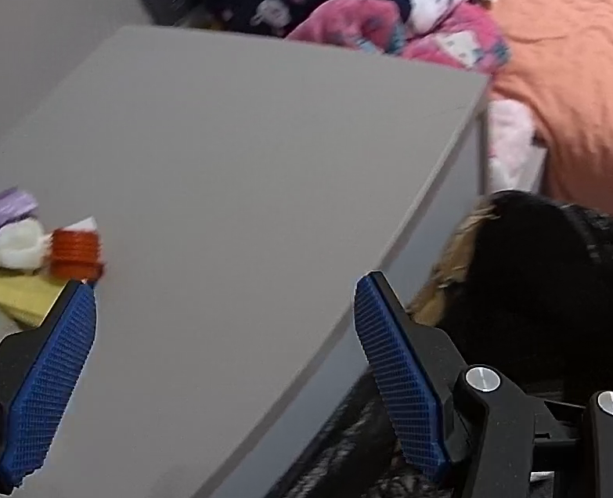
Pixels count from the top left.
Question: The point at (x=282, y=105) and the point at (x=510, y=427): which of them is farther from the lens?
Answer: the point at (x=282, y=105)

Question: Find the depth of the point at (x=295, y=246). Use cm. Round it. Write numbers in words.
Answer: twenty-nine centimetres

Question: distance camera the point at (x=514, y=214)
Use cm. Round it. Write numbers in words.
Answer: thirty-seven centimetres

